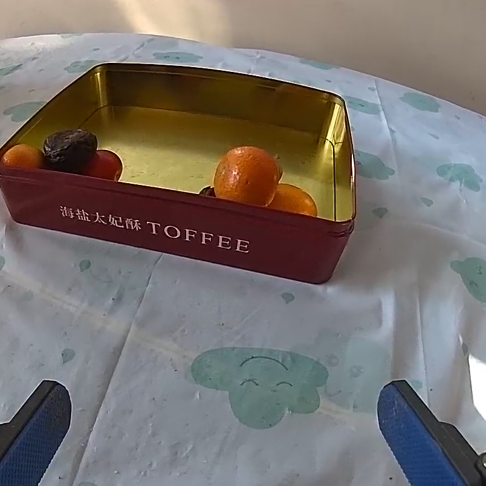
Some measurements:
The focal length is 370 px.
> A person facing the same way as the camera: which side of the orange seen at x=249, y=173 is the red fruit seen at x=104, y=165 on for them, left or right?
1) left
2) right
1) left
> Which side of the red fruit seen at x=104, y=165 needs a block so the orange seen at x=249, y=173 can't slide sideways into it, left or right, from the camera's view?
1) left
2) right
2) right
